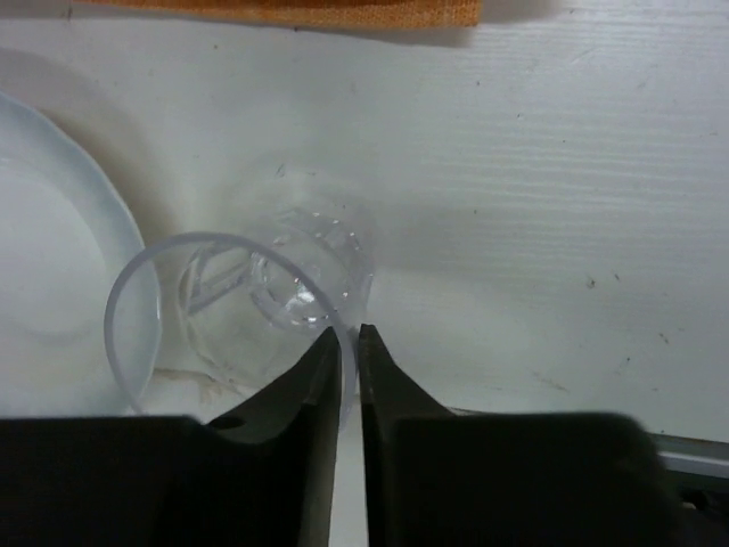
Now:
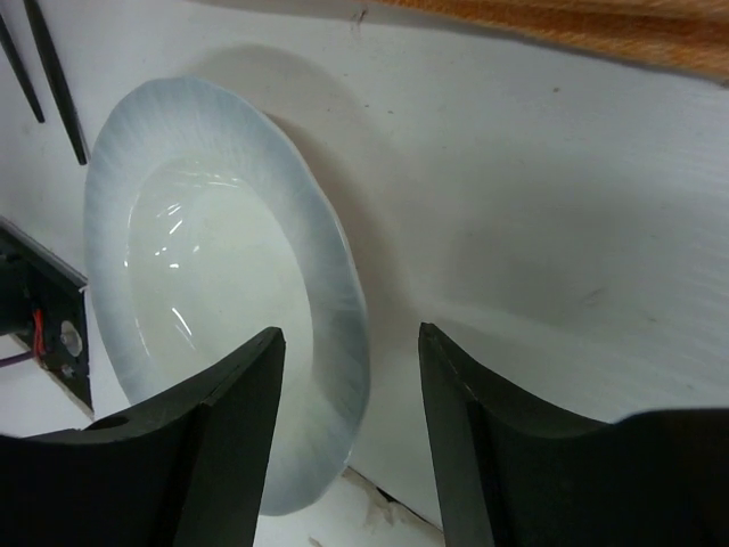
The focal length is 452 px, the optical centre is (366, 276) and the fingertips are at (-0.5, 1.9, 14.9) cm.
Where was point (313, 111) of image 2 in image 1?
[54, 94]
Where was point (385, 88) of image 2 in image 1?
[105, 66]
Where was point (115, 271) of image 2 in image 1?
out of view
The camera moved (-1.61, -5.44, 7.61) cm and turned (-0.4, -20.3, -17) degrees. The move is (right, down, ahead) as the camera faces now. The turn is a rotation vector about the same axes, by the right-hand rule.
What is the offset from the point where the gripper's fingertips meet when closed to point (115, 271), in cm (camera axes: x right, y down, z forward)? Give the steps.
In image 1: out of view, so can't triangulate
Depth by eye ≈ 23.9 cm
Right of the camera = (x − centre x) × depth / focal length = (115 − 366) × 23.9 / 452 = -13.3 cm
Down from the camera = (y − centre y) × depth / focal length = (271 − 276) × 23.9 / 452 = -0.3 cm
Offset = (right, down, depth) − fingertips = (-13.3, -0.3, 23.9) − (-0.5, 1.9, 14.9) = (-12.8, -2.2, 9.0) cm
Would closing now pinch that exact spot? no
